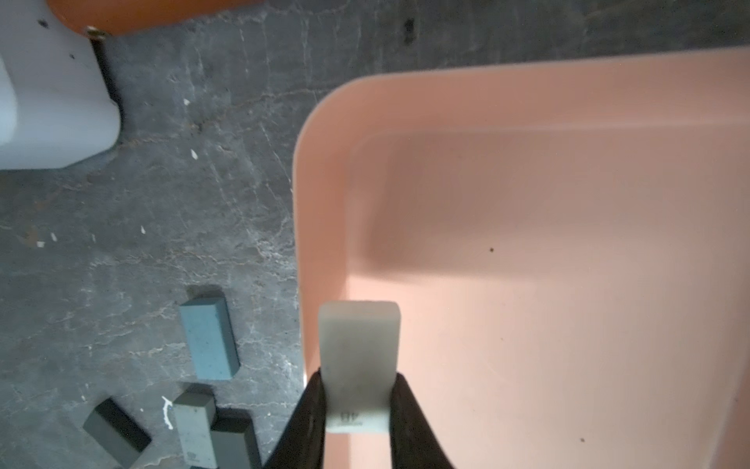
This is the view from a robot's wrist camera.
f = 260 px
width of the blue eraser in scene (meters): 0.027
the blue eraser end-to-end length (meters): 0.047
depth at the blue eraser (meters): 0.149
